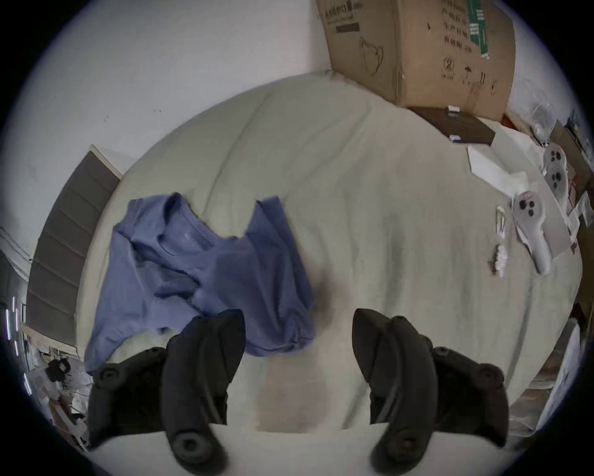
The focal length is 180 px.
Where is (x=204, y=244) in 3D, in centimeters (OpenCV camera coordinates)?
(-12.9, 0.8, 22.3)

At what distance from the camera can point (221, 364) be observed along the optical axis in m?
0.066

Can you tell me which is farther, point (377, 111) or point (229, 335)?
point (377, 111)

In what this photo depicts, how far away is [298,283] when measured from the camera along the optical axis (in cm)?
16.8

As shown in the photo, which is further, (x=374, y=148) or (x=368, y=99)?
(x=368, y=99)

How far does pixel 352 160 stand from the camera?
0.231 metres

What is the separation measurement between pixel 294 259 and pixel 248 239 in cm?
6.2

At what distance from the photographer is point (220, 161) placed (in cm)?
31.8

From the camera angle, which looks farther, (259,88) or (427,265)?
(259,88)

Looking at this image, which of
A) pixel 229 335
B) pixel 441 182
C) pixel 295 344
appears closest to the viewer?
pixel 229 335

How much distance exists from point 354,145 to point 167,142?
33.42 inches

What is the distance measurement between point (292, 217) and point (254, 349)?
150 millimetres

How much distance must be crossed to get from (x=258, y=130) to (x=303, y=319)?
0.386 meters

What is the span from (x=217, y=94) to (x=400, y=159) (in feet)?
2.993

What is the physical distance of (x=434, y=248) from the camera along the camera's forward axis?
15.0cm

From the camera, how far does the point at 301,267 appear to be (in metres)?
0.177

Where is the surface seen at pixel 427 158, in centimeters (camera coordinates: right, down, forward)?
(20.3, -12.4, 20.5)

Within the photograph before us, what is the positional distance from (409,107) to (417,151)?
0.691 ft

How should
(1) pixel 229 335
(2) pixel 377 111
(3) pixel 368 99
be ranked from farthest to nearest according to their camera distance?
(3) pixel 368 99 → (2) pixel 377 111 → (1) pixel 229 335

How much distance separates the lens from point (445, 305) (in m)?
0.123

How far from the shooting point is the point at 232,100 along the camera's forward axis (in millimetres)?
605

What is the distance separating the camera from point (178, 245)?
0.762 ft

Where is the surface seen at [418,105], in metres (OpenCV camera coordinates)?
(0.301, -0.328, 0.283)
